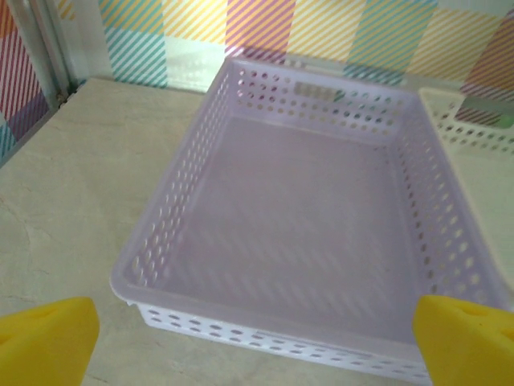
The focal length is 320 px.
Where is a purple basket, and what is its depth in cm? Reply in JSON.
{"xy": [307, 211], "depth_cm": 34.7}
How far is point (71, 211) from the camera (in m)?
0.313
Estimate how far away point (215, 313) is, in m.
0.180
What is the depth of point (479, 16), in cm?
39.5
